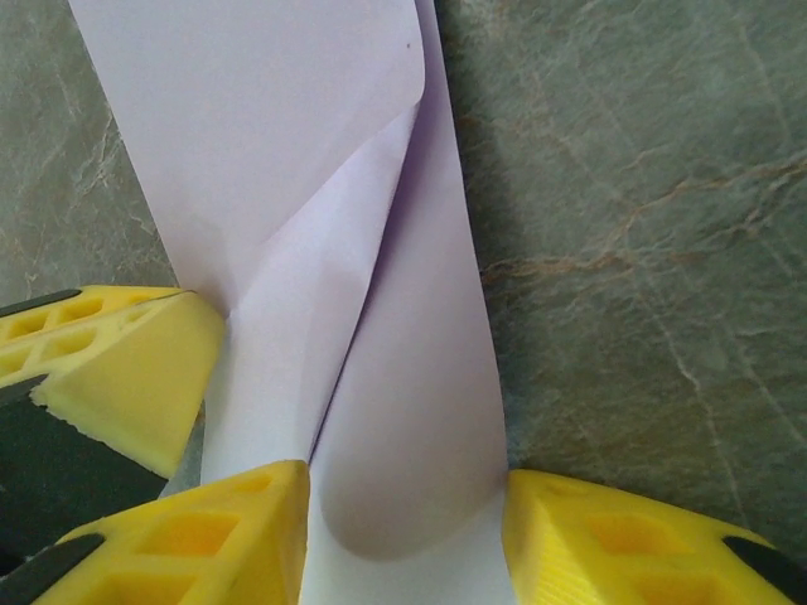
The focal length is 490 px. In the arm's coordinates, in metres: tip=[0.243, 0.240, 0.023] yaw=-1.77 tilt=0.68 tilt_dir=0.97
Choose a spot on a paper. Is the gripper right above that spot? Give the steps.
Paper: at (270, 119)
Going straight down, the gripper lands at: (426, 471)
Offset right in the picture: about -0.043 m
Offset up in the picture: about 0.070 m
Picture right, in the arm's axes = (cos(yaw), sin(yaw)) = (cos(-1.77), sin(-1.77)) = (-0.198, -0.980)
Picture up, in the arm's axes = (-sin(yaw), cos(yaw)) = (0.980, -0.198)
Move = offset right * picture right + offset up * picture up = -0.043 * (-0.198, -0.980) + 0.070 * (0.980, -0.198) = (0.077, 0.028) m
New position = tip + move = (0.243, 0.240) + (0.077, 0.028) = (0.320, 0.268) m
Distance to move = sqrt(0.077^2 + 0.028^2) = 0.082 m
Lined up (within 0.02 m)? 0.082 >= 0.02, so no
